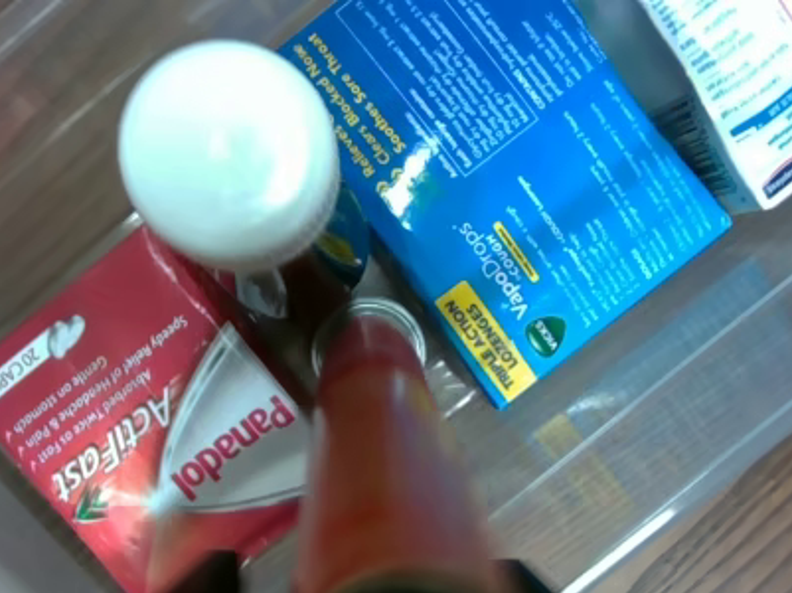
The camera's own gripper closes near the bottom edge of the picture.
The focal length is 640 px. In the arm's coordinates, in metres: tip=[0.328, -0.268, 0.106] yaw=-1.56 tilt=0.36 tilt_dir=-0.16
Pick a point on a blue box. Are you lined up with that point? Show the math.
Blue box: at (540, 208)
Spot straight below the gripper: (357, 584)
Gap right in the picture ≈ 0.050 m
Gap up in the picture ≈ 0.065 m
Picture right, in the arm's axes = (cos(yaw), sin(yaw)) = (cos(-1.56), sin(-1.56)) = (0.011, -1.000)
Picture up, in the arm's axes = (-sin(yaw), cos(yaw)) = (1.000, 0.011)
Move = gap right × picture right + gap up × picture up = 0.050 × (0.011, -1.000) + 0.065 × (1.000, 0.011) = (0.066, -0.049) m
Goal = tip + move = (0.328, -0.268) + (0.066, -0.049) = (0.394, -0.317) m
Distance to move = √(0.066² + (-0.049)²) = 0.082 m
Lined up (within 0.02 m)? 0.082 ≥ 0.02, so no
